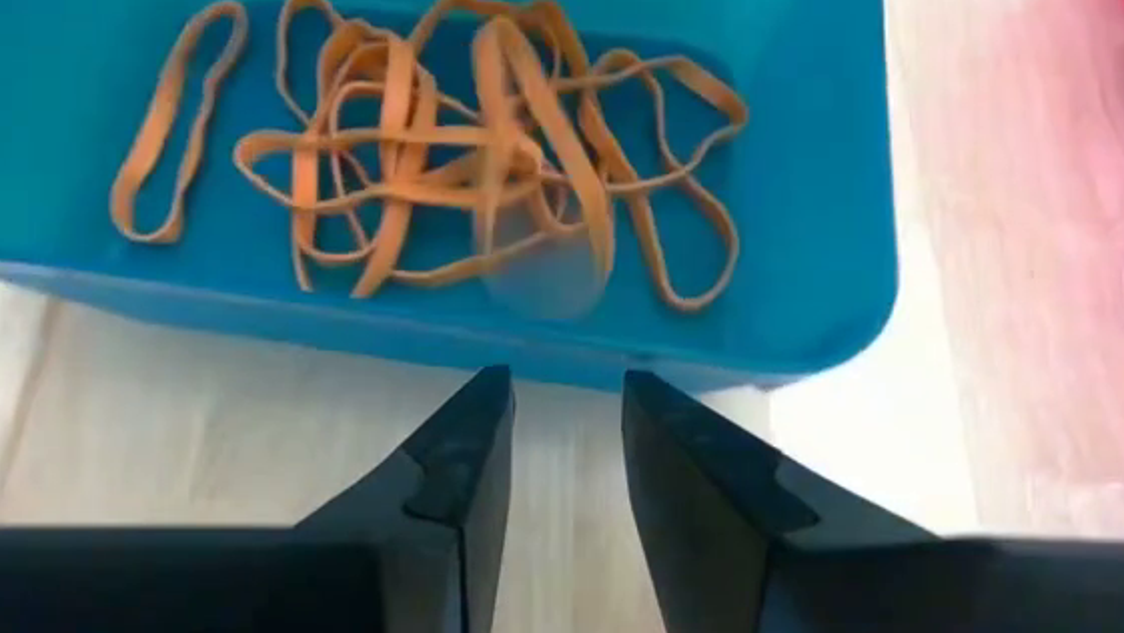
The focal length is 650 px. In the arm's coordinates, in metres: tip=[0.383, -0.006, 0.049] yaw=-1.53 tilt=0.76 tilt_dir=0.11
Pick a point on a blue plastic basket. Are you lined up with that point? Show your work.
Blue plastic basket: pixel (13, 79)
Spot straight below the gripper: (569, 442)
Offset right in the image: about -0.126 m
Offset up in the image: about 0.074 m
Image right, in the arm's axes = (cos(yaw), sin(yaw)) = (cos(-1.53), sin(-1.53)) = (0.041, -0.999)
Image up, in the arm's axes = (-sin(yaw), cos(yaw)) = (0.999, 0.041)
Move = offset right * image right + offset up * image up = -0.126 * (0.041, -0.999) + 0.074 * (0.999, 0.041) = (0.069, 0.129) m
Target = tip + move = (0.383, -0.006) + (0.069, 0.129) = (0.452, 0.123) m
Length of the move = sqrt(0.069^2 + 0.129^2) = 0.146 m
Lined up (within 0.02 m)? 0.146 >= 0.02, so no
